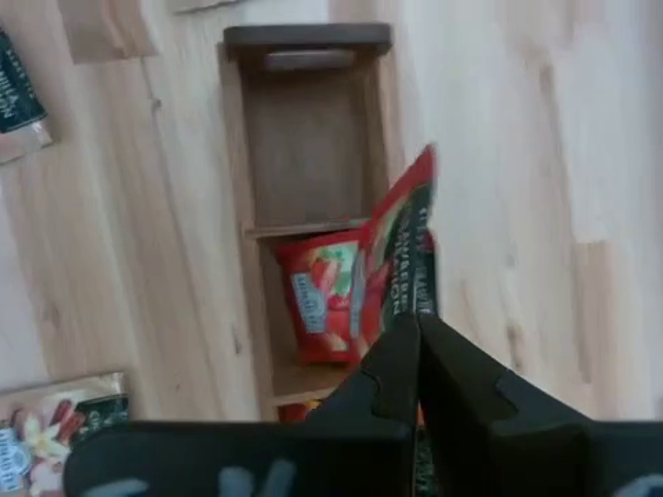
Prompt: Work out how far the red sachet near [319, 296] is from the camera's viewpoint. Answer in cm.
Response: ~22 cm

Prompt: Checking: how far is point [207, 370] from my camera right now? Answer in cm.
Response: ~25 cm

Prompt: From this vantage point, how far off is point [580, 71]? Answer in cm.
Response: ~26 cm

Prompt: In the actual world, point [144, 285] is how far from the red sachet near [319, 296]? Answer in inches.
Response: ~4 in

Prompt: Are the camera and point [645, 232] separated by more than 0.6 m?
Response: nope

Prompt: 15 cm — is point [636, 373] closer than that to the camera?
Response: nope

